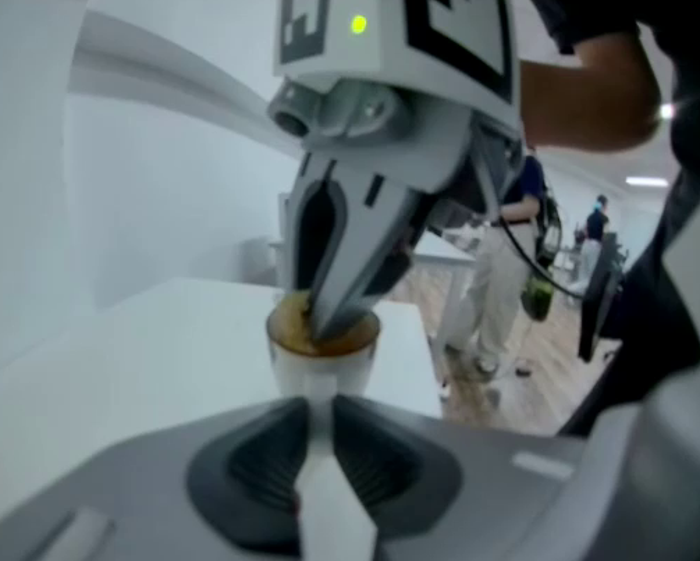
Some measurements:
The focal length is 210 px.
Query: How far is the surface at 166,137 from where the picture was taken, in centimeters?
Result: 45.4cm.
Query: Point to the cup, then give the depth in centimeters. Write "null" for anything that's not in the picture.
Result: 323,355, 9.9cm
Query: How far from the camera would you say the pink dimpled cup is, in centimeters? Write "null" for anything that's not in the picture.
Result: null
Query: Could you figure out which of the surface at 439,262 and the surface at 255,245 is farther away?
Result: The surface at 255,245.
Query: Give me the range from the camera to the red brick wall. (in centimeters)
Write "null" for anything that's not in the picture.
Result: null
